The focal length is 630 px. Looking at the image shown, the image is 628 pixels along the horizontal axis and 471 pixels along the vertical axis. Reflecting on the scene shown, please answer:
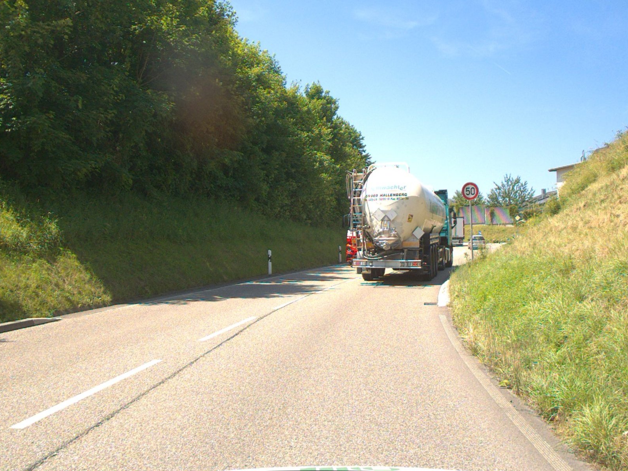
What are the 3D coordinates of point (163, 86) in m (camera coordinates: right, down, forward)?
(-5.61, -5.29, 23.57)

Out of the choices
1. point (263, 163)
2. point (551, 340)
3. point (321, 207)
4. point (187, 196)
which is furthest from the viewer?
point (321, 207)

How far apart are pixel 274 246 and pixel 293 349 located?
24.3 m

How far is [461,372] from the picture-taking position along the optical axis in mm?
7395

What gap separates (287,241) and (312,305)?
22.0 m

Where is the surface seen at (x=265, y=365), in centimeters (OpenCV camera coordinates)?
(-59, 150, 772)

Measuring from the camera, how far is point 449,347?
29.9 ft

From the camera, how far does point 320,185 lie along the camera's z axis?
148ft

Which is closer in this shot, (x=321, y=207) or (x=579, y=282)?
(x=579, y=282)

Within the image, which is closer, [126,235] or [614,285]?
[614,285]

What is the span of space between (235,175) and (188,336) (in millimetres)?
25366

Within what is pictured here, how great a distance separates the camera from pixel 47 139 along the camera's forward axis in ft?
54.4

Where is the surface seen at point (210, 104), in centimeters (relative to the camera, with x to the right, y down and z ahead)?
(-410, -495, 2510)

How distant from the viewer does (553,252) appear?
11087 millimetres

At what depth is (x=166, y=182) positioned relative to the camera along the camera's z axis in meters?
27.3

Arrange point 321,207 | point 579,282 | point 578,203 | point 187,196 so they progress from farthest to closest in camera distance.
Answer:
1. point 321,207
2. point 187,196
3. point 578,203
4. point 579,282

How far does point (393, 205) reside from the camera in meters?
20.3

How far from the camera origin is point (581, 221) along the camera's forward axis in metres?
13.2

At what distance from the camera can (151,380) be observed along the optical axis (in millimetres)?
6849

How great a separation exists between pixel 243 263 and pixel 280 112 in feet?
52.9

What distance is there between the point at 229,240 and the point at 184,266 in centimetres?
657

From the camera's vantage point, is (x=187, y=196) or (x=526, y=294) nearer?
(x=526, y=294)

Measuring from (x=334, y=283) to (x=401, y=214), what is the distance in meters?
3.28
